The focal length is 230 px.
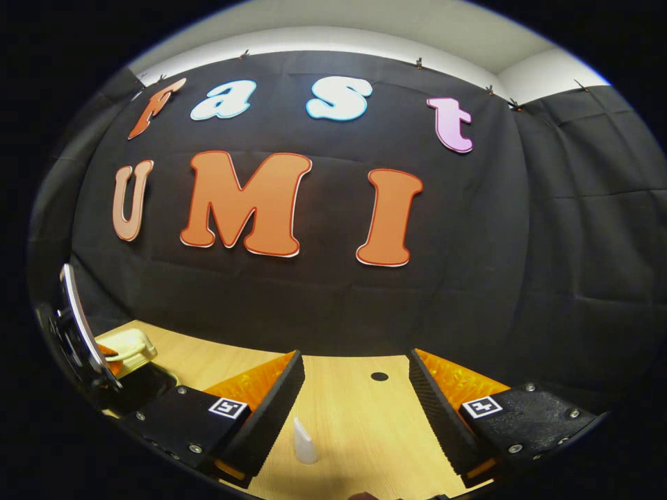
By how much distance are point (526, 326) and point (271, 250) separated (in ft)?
2.950

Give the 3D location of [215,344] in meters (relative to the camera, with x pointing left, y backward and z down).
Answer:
(0.396, -0.602, 0.346)

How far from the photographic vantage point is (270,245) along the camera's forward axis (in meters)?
0.558

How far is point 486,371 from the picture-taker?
626 mm

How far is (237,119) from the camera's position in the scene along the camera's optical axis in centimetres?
51.4

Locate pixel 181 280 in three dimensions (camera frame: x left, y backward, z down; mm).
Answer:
(453, -548, 98)

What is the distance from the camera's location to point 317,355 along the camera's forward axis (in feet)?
2.098

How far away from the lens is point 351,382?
50.9cm

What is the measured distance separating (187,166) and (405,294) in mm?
780

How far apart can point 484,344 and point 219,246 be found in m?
0.959

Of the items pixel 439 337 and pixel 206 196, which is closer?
pixel 206 196

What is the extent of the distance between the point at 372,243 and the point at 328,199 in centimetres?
17.4

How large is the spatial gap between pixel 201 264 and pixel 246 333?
0.266 meters

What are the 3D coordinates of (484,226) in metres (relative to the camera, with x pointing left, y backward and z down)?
(-0.489, -0.606, -0.091)

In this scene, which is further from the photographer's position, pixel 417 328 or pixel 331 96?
pixel 417 328

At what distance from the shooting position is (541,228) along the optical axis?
51.4cm

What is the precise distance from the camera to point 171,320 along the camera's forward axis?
0.564m

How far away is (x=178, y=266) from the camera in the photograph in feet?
1.770

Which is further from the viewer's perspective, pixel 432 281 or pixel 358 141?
pixel 432 281

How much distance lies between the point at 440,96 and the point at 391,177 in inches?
17.71

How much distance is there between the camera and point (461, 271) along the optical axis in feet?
2.034
